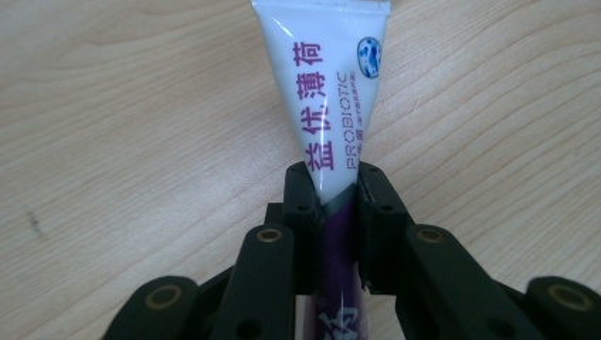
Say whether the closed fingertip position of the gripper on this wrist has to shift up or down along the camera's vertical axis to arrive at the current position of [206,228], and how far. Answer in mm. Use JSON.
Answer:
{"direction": "down", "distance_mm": 20}

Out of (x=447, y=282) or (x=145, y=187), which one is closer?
(x=447, y=282)

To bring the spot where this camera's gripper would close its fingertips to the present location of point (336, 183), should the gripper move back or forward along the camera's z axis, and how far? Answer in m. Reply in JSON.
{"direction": "back", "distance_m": 0.028}

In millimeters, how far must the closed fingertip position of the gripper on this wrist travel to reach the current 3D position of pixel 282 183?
35

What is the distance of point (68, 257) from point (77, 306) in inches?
0.89

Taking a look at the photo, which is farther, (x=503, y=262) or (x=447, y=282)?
(x=503, y=262)

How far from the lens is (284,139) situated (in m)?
0.146

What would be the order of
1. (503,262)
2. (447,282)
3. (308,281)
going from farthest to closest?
(503,262), (308,281), (447,282)

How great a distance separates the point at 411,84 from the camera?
5.81 inches

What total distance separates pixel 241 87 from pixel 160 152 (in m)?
0.049

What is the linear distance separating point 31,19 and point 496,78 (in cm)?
23.0

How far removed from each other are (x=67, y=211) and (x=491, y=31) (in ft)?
0.724

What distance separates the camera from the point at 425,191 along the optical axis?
0.142m

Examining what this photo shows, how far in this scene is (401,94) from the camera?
147mm

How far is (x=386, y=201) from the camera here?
0.080 metres

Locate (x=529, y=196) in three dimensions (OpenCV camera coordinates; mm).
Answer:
(106, 12, 141)

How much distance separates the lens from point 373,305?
13.2 cm

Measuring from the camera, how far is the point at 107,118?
14.7 centimetres

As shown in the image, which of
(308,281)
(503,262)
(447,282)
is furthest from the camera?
(503,262)

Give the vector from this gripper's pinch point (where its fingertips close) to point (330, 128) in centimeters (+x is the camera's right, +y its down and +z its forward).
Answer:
(-0.2, -1.9, -3.2)

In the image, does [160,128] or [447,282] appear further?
[160,128]

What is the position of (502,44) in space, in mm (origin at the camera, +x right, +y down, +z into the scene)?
(98, -61, 149)

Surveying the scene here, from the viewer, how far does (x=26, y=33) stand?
15.1 centimetres

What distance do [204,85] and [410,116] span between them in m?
0.100

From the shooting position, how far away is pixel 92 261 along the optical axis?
5.53 inches

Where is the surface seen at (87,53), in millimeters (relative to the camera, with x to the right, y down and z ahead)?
(-106, -58, 151)

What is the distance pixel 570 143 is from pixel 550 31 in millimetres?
55
